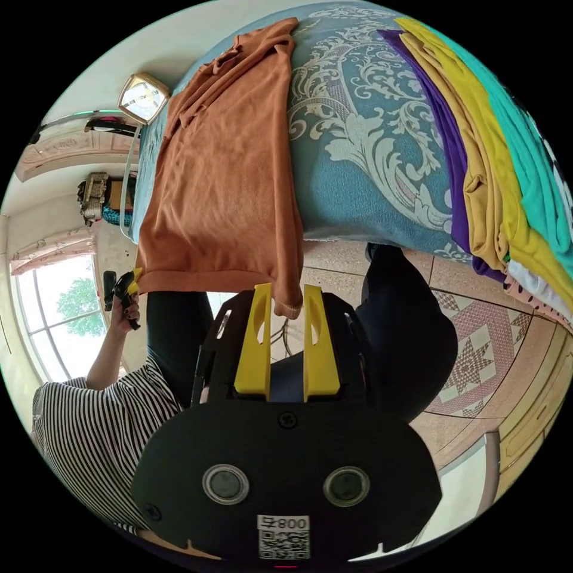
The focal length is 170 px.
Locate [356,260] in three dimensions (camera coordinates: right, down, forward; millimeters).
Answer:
(285, -129, 671)

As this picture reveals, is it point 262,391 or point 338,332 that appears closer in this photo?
point 262,391

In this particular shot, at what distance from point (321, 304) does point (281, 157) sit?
0.156 meters

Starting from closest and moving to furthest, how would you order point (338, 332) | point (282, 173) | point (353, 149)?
point (338, 332), point (353, 149), point (282, 173)

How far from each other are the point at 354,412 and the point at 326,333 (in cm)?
4.1

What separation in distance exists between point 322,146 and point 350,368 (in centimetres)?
18.4

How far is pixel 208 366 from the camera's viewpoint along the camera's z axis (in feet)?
0.216

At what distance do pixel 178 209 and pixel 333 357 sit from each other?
1.267 ft

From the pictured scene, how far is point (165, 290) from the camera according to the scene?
350 millimetres

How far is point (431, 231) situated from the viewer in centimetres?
11.3

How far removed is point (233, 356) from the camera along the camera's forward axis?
0.230 feet

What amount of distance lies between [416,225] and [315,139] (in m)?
0.128

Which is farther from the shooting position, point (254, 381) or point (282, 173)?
point (282, 173)

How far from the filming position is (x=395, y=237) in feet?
0.486

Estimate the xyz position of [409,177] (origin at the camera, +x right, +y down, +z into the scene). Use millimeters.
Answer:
(96, -90, 95)

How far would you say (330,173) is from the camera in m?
0.133

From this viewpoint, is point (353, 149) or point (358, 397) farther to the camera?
point (353, 149)

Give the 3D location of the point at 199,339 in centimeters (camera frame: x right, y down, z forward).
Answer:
(-21.6, 11.6, 35.8)

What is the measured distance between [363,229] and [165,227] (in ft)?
1.425

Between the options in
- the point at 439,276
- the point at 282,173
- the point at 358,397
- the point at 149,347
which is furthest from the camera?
the point at 439,276

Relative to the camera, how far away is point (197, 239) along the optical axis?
28.6cm

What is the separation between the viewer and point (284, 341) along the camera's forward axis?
39.10 inches

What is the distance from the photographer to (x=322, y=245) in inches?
28.91
